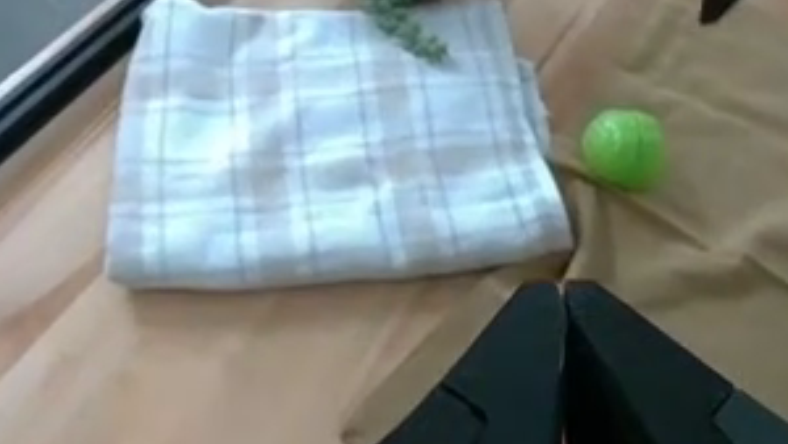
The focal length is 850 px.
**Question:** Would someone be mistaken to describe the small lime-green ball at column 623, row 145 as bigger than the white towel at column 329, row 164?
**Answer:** Yes

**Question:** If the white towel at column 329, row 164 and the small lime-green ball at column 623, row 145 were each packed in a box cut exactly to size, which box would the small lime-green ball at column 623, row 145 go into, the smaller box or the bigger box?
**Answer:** The smaller box

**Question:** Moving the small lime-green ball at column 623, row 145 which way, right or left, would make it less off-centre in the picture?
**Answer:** Left

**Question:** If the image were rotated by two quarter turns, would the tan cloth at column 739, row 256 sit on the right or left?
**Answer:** Left

